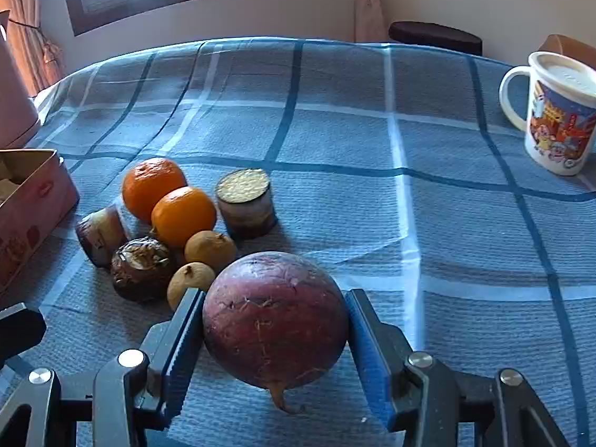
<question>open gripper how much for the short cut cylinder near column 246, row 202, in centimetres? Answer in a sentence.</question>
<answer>From the image, the width of the short cut cylinder near column 246, row 202 is estimated at 3.3 cm.</answer>
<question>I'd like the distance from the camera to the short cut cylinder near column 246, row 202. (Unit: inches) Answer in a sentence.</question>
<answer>Seen from the camera, the short cut cylinder near column 246, row 202 lies at a depth of 7.2 in.</answer>
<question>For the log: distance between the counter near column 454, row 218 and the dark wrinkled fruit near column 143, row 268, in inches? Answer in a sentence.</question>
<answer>The counter near column 454, row 218 and the dark wrinkled fruit near column 143, row 268 are 7.7 in apart.</answer>
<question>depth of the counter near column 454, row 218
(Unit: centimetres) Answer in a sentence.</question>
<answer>The counter near column 454, row 218 has a depth from the camera of 19.3 cm.</answer>
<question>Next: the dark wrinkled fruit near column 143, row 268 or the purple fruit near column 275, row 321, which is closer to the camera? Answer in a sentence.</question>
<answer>Comparing how far the dark wrinkled fruit near column 143, row 268 and the purple fruit near column 275, row 321 are from the camera, the nearer is the purple fruit.</answer>
